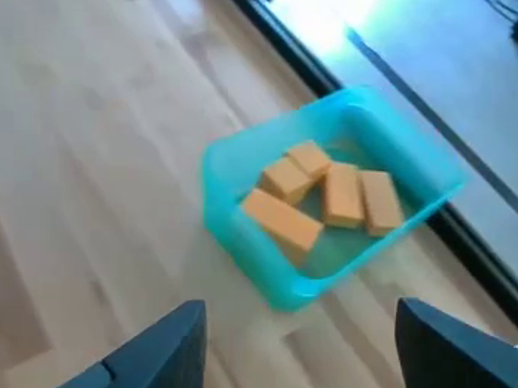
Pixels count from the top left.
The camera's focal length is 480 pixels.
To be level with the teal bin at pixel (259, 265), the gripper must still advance 8 in.
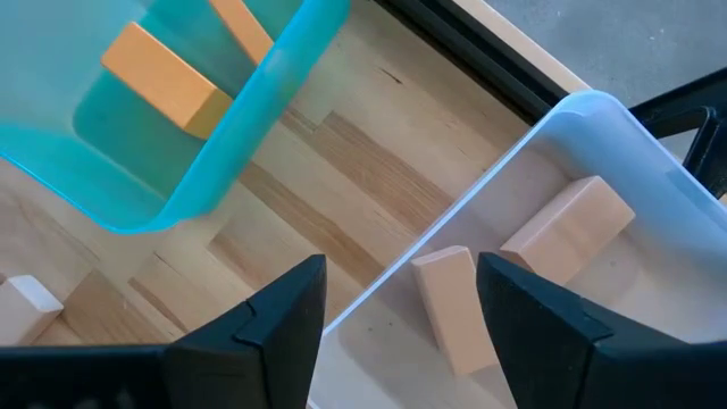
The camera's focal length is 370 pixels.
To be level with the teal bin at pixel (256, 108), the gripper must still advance 4 in.
